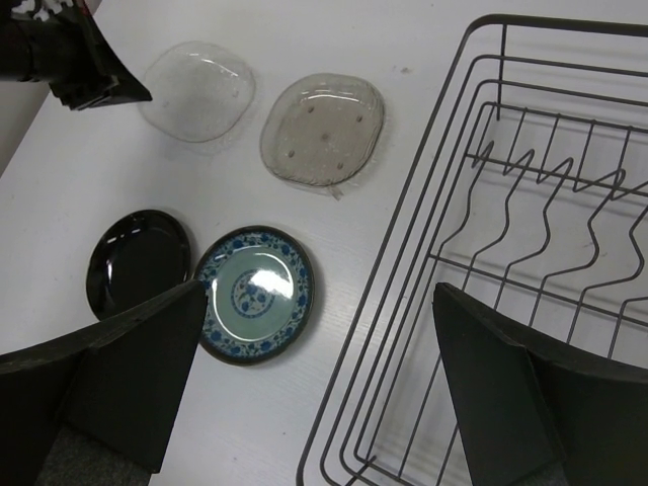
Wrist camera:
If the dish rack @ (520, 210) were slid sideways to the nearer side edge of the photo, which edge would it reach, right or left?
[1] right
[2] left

1

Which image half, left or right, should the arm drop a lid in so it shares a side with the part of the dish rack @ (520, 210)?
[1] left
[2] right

2

